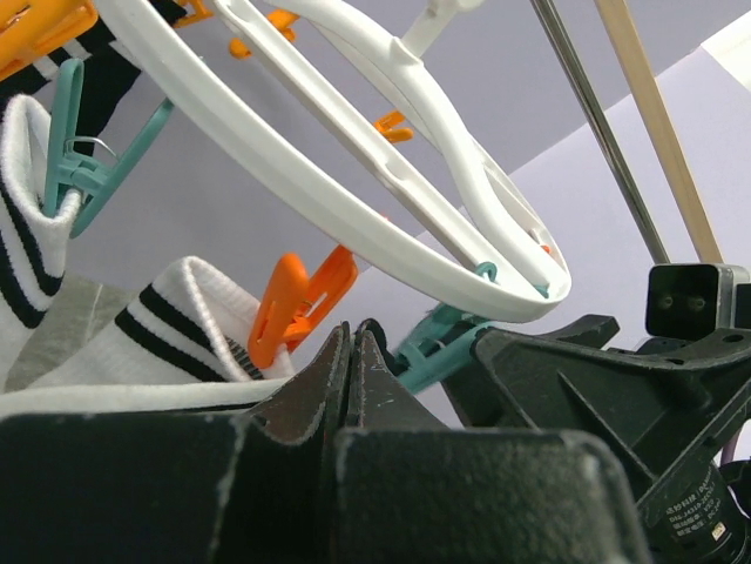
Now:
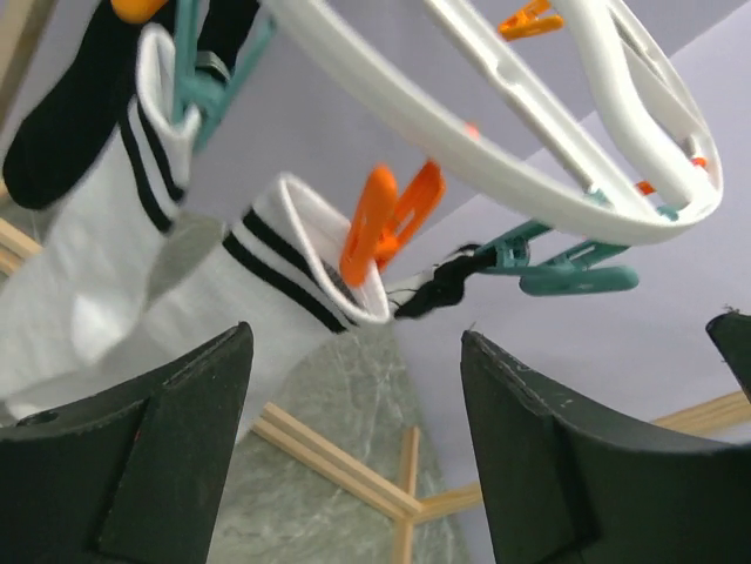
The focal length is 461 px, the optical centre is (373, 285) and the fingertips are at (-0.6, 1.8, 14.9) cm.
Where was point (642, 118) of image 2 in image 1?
[499, 212]
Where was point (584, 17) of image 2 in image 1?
[445, 129]
